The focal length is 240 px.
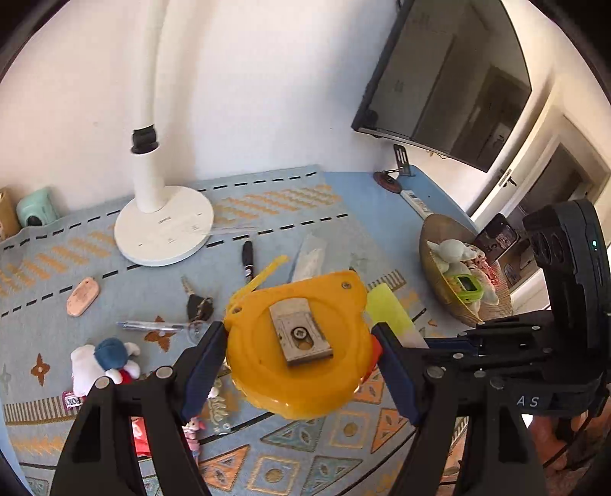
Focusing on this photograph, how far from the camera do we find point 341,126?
1.426 feet

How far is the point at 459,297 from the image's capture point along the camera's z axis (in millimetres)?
308

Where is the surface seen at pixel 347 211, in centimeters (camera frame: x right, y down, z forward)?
(9.2, -9.8, 45.2)

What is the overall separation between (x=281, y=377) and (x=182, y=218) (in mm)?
297

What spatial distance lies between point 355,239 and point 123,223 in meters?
0.38

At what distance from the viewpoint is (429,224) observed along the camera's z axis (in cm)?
40.2

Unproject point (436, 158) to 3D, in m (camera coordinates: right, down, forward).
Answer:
(0.496, -0.372, 0.695)

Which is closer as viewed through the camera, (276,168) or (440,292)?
(440,292)

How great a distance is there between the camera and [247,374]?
0.09 m

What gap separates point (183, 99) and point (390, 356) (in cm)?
37.9

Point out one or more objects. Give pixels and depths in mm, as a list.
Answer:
- patterned blue-and-orange woven table mat [267, 214]: 382 mm
- round yellow plastic tape measure [302, 347]: 92 mm

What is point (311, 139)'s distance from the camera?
43.5 cm

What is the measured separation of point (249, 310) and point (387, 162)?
0.63 m

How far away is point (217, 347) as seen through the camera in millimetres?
93

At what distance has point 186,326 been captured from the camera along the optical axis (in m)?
0.23

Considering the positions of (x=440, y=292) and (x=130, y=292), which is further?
(x=440, y=292)

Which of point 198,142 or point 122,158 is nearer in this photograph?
point 122,158

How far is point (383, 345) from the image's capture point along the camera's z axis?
0.10 meters
